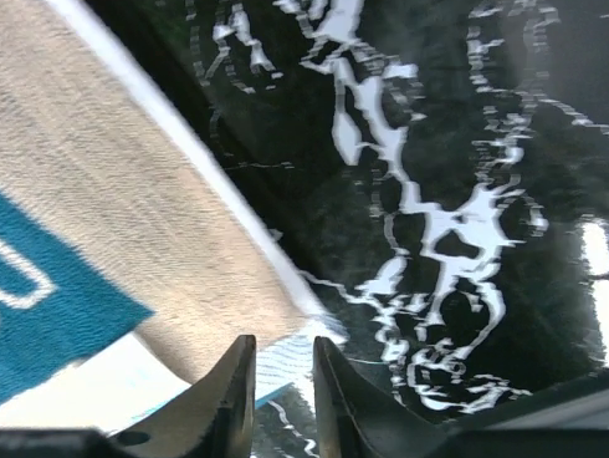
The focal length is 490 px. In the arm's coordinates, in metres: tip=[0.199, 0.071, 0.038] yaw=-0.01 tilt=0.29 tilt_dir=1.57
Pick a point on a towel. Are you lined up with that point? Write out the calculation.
Towel: at (65, 218)
Spot straight below the gripper: (284, 290)
Gap right in the image ~ -0.070 m
Gap up in the image ~ 0.030 m
Image right, in the arm's axes = (cos(yaw), sin(yaw)) = (cos(-0.01), sin(-0.01)) = (1.000, -0.010)
Image up, in the arm's axes = (-sin(yaw), cos(yaw)) = (0.010, 1.000)
Move = gap right * image right + gap up * image up = -0.070 * (1.000, -0.010) + 0.030 * (0.010, 1.000) = (-0.070, 0.031) m
Goal = tip + move = (0.199, 0.071) + (-0.070, 0.031) = (0.129, 0.102) m
Distance to move = sqrt((-0.070)**2 + 0.031**2) = 0.077 m
Lined up (within 0.02 m)? 0.077 >= 0.02, so no
